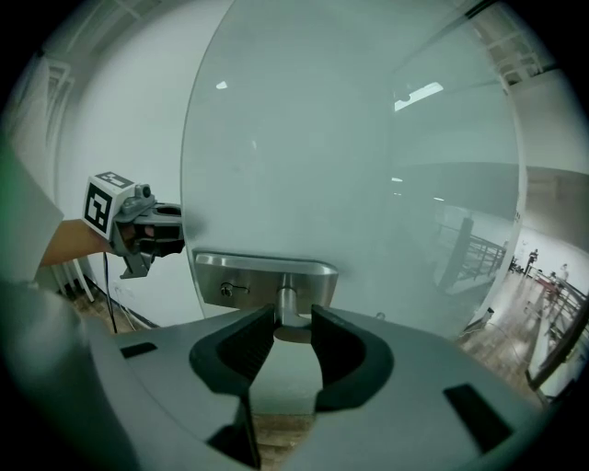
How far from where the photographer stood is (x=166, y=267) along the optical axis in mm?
393

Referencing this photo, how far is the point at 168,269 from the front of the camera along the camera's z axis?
39.7 centimetres

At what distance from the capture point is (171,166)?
0.352 meters
